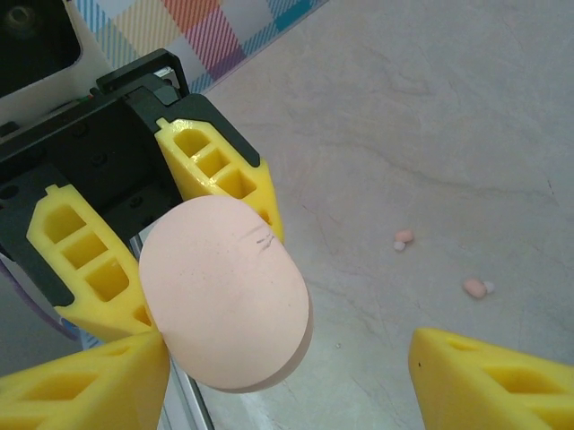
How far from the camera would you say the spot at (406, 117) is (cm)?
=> 48.0
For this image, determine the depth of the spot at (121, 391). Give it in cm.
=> 6.8
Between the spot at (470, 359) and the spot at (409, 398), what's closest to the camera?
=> spot at (470, 359)
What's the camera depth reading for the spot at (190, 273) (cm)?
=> 9.7
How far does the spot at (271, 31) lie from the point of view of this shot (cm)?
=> 74.0
